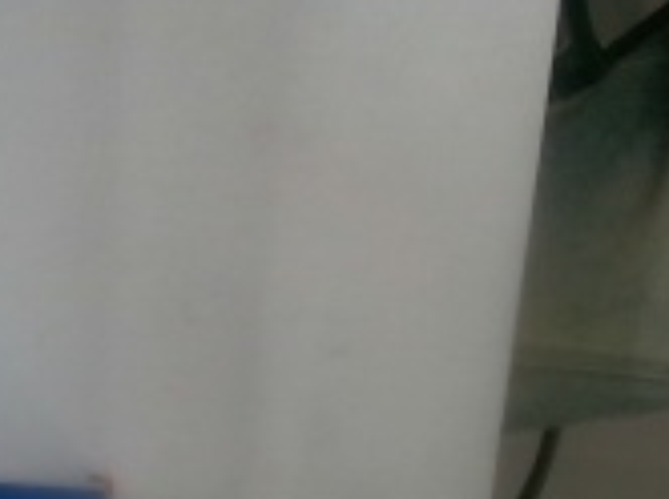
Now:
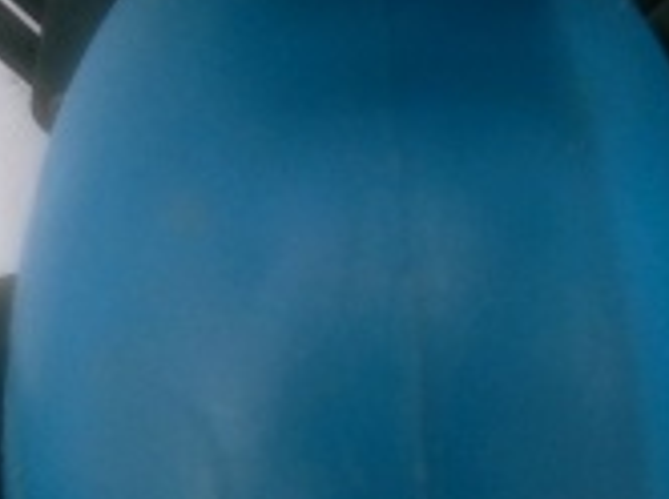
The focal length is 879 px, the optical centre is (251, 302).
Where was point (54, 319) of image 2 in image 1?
moved
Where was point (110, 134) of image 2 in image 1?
out of view
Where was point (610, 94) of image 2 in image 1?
moved
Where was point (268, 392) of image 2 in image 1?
out of view
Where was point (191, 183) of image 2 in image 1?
out of view
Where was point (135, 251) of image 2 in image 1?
out of view
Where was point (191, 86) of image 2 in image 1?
out of view
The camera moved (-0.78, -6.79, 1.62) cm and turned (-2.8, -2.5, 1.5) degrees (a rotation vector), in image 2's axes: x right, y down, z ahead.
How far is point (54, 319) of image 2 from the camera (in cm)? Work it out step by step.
Same point in image 1: it moved, so can't triangulate
Depth by eye ≈ 7.0 cm
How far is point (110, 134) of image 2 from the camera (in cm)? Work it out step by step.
Same point in image 1: out of view, so can't triangulate
Depth by eye ≈ 7.1 cm
